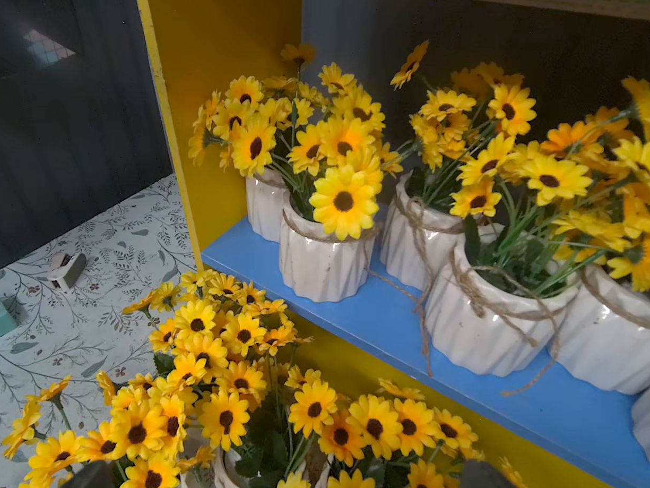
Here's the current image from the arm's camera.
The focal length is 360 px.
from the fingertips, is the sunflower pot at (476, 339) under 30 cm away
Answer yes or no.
yes
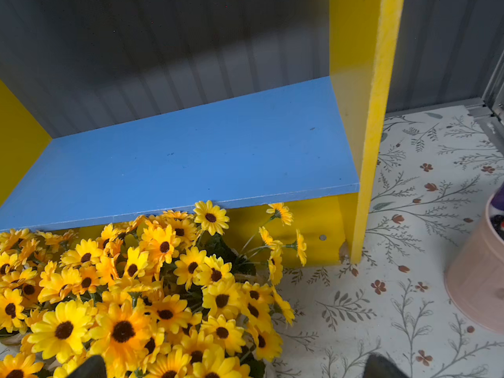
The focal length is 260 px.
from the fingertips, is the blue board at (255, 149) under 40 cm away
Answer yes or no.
yes
